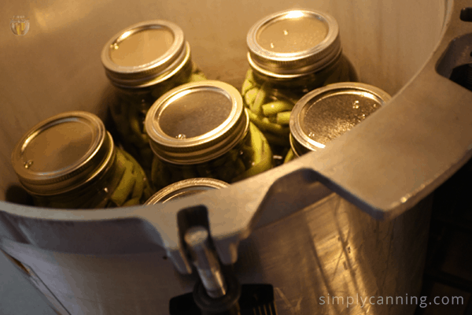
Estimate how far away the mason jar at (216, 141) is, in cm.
37.4
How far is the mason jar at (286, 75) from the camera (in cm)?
39.8
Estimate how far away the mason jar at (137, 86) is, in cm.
44.7
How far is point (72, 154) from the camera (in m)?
0.375
